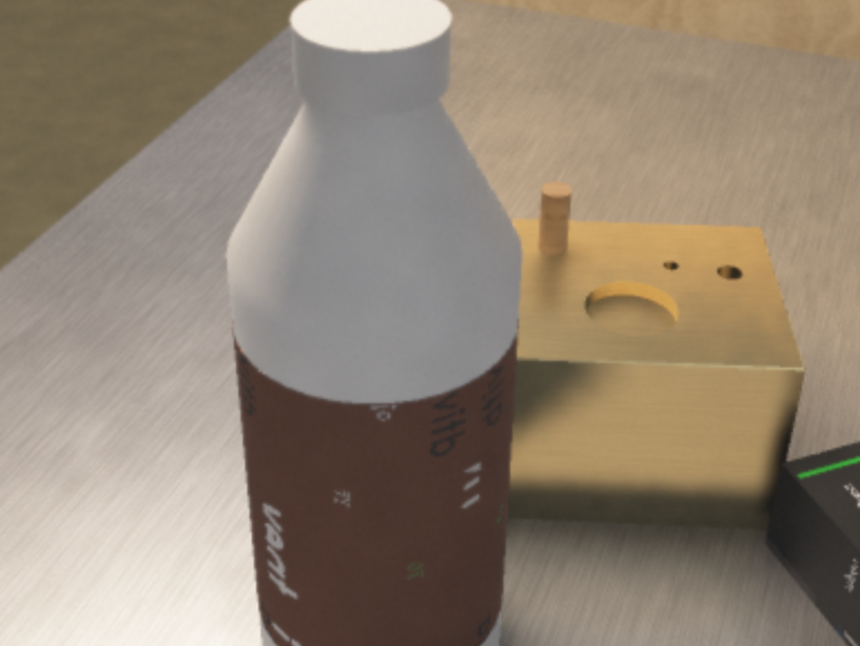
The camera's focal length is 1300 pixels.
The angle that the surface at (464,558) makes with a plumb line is 0 degrees.
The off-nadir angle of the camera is 53 degrees.
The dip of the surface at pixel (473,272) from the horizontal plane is 62 degrees.
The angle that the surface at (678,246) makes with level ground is 0 degrees.
